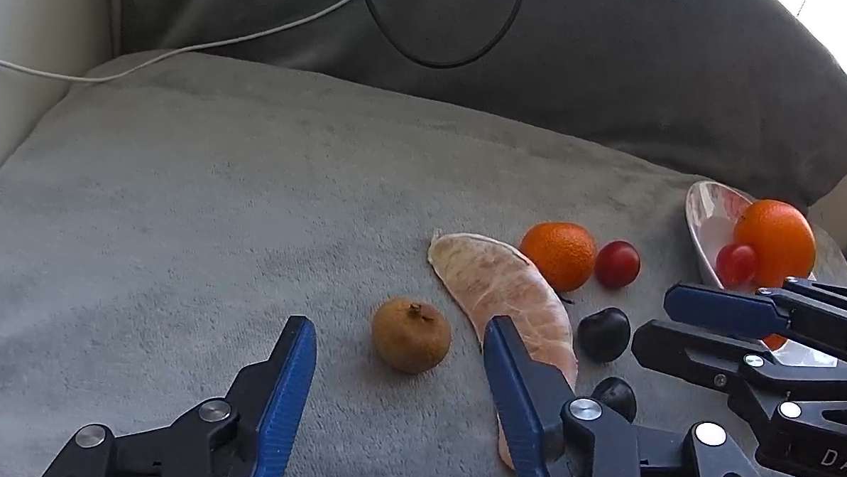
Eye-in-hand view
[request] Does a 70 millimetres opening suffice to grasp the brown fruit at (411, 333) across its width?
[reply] yes
